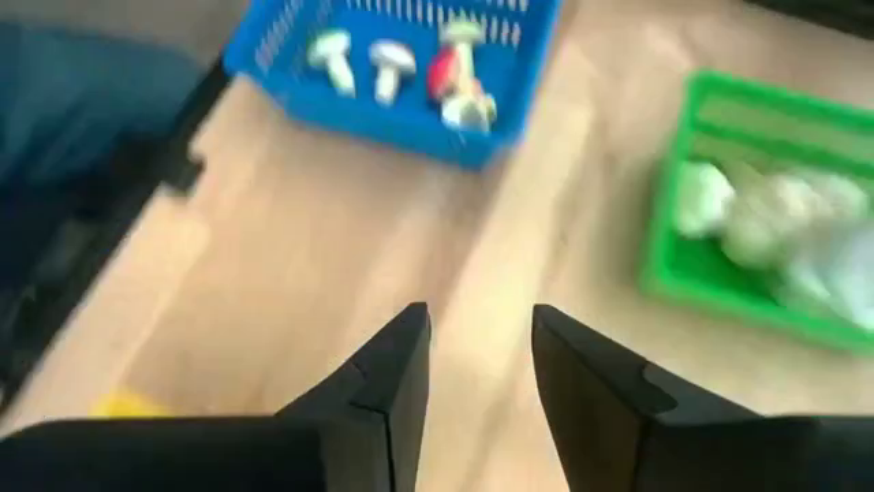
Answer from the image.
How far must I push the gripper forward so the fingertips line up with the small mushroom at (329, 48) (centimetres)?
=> 19.3 centimetres
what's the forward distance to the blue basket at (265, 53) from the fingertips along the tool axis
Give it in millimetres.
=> 162 millimetres
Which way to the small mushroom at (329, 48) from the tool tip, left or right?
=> left
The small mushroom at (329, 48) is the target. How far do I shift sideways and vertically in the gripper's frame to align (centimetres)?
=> left by 7.6 centimetres / up by 7.5 centimetres
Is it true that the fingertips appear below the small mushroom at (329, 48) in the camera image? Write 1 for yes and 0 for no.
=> 1
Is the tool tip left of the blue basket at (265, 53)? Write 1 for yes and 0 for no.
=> 0
